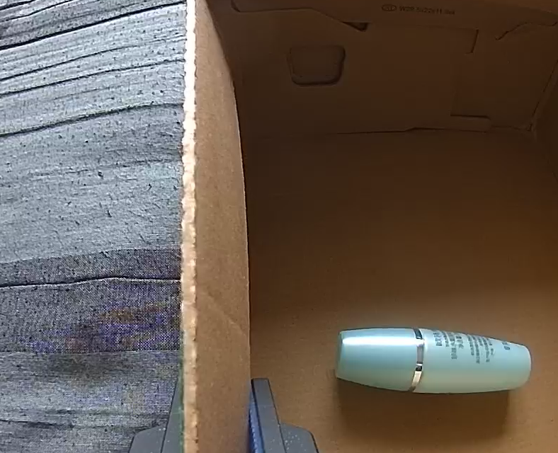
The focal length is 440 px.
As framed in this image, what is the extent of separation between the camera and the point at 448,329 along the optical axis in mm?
191

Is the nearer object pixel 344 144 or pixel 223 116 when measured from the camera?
pixel 223 116

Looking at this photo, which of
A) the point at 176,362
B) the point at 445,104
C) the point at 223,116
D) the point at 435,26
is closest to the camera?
the point at 223,116

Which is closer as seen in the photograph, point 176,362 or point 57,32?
point 176,362

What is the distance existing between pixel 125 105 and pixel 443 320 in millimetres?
230

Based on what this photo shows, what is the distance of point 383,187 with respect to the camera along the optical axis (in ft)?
0.765

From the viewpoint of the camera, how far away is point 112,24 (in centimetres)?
32.9

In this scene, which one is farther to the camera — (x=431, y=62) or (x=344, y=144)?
(x=344, y=144)

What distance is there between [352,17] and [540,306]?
6.78 inches

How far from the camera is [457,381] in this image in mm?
157

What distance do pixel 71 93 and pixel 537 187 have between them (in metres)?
0.318

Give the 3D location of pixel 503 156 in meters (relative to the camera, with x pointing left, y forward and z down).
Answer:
(-0.143, 0.251, -0.047)

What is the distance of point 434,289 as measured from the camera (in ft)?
0.661

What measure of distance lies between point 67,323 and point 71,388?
33 millimetres

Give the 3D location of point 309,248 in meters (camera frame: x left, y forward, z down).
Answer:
(-0.015, 0.211, 0.010)

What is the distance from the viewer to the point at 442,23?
19.9 centimetres

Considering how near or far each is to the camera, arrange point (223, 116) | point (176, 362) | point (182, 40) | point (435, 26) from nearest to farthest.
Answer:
point (223, 116) → point (176, 362) → point (435, 26) → point (182, 40)

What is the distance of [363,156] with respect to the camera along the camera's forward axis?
244mm

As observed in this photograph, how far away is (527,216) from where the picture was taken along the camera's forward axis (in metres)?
0.227

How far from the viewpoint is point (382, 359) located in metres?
0.160

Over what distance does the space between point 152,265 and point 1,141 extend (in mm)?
160

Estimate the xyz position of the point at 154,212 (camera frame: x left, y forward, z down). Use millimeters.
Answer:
(64, 222, -8)
